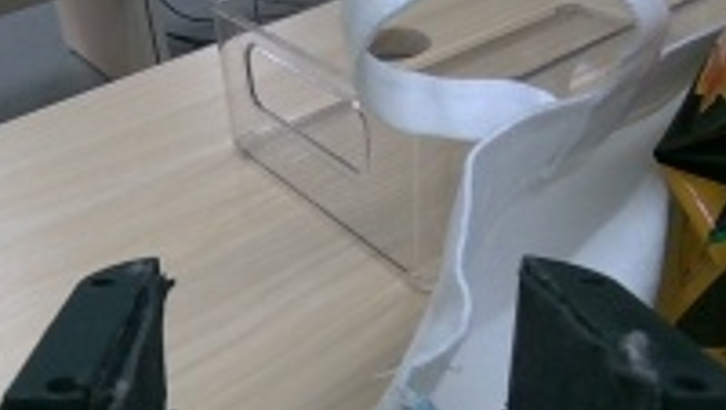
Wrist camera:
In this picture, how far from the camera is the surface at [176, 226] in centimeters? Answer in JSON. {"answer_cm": 34.9}
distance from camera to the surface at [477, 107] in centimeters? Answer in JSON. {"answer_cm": 25.8}
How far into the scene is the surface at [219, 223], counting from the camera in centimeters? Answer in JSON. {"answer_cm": 35.0}
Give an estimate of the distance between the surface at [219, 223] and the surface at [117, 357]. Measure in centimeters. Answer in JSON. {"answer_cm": 27.6}
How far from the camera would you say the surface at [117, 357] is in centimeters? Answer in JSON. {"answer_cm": 7.6}
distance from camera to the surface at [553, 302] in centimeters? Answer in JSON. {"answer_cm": 9.1}
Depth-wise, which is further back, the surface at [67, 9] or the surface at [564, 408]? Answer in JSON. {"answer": "surface at [67, 9]"}
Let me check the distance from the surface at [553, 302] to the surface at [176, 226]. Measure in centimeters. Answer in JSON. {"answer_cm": 27.8}
